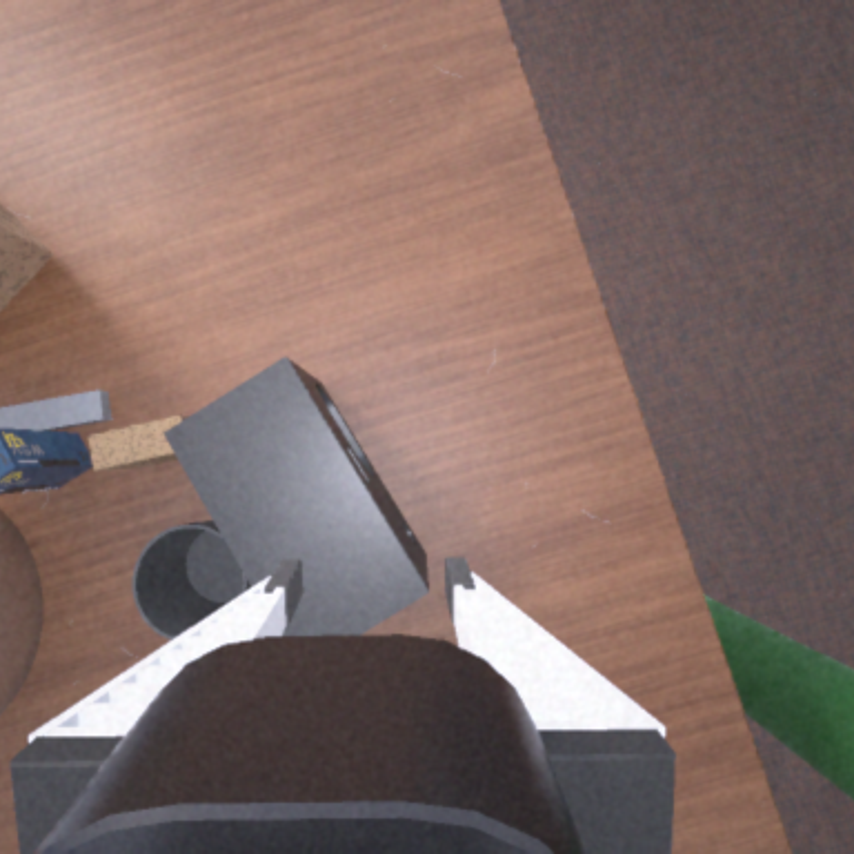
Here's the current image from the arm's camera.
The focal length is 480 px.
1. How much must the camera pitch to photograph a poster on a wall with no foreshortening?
87 degrees
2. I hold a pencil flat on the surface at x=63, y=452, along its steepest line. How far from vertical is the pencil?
0 degrees
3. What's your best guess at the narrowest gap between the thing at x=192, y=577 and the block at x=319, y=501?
11 mm
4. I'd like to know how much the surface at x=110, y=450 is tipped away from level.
0 degrees
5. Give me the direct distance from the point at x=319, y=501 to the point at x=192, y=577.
131 mm
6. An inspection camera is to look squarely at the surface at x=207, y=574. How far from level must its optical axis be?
90 degrees
